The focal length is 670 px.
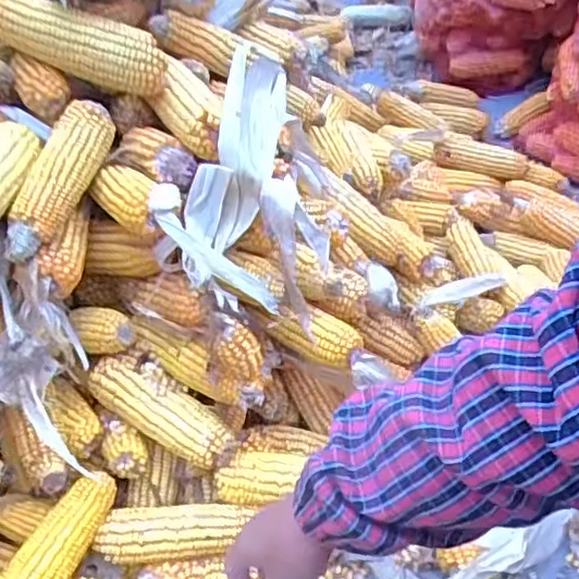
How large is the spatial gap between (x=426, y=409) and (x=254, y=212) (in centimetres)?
29.7

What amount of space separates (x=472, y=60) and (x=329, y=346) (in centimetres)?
76.5

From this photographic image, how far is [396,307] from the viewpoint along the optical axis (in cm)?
78.1

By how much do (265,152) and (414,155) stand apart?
0.492 metres

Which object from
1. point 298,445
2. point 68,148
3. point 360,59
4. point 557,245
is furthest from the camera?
point 360,59

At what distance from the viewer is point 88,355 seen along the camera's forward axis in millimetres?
646

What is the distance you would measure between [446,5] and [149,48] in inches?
26.49

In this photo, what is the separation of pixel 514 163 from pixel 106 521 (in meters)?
0.774

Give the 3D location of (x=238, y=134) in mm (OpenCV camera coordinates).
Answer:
(-43, -134, 594)

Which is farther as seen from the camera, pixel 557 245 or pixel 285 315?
pixel 557 245

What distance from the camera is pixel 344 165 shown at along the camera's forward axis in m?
0.846

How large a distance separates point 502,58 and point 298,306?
752 mm

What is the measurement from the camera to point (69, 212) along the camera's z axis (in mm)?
580

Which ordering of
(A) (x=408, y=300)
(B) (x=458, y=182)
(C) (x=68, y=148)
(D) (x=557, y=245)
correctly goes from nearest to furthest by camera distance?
1. (C) (x=68, y=148)
2. (A) (x=408, y=300)
3. (D) (x=557, y=245)
4. (B) (x=458, y=182)

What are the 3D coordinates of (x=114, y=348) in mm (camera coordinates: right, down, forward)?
(-166, 57, 644)

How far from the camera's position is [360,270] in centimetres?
75.4

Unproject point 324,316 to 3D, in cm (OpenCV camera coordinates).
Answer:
(3.5, 2.7, 66.4)

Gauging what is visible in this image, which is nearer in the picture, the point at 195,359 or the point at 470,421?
the point at 470,421

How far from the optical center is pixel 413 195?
0.975 metres

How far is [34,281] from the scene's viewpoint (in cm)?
55.8

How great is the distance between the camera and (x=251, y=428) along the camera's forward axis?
72.7cm

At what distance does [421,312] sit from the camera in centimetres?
79.3

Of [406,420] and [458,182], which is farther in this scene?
[458,182]
